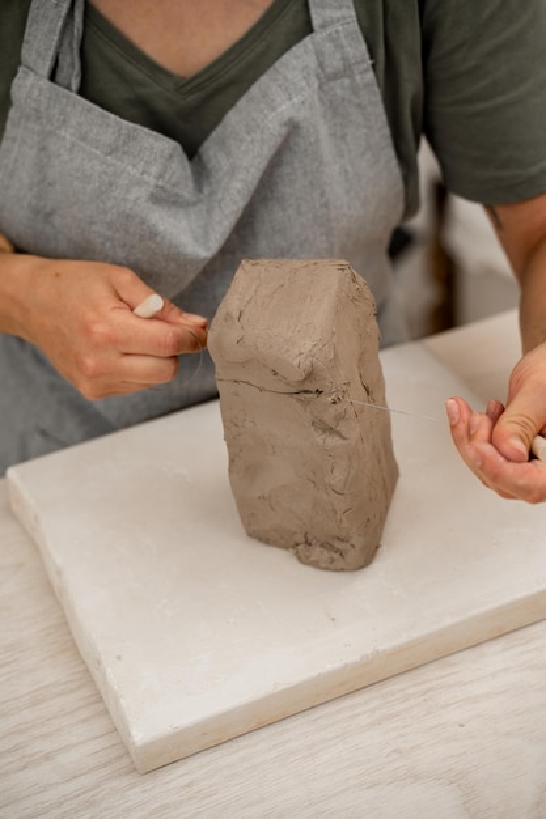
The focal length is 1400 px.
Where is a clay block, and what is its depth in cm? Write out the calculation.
Position in the image: (305, 408)
Opposite edges: (282, 262), (329, 568)
Span in pixels = √((329 − 282)² + (568 − 262)²) = 310 px
Actual span ≈ 22.0 cm
Depth = focal length × actual span / span in pixels = 1400 × 22.0 / 310 = 99.4 cm
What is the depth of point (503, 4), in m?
1.076
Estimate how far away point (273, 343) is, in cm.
94.8
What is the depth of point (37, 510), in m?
1.112
